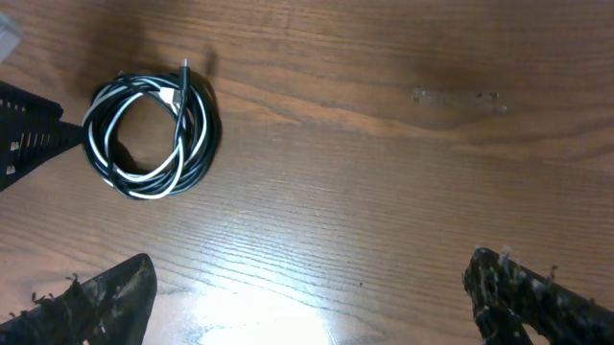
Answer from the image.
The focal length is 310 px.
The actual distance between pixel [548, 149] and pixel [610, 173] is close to 52 mm.
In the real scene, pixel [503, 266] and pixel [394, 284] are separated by 220 mm, point to point.
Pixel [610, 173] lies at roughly 262 mm from the camera.
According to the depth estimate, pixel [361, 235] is 288 mm from the camera.
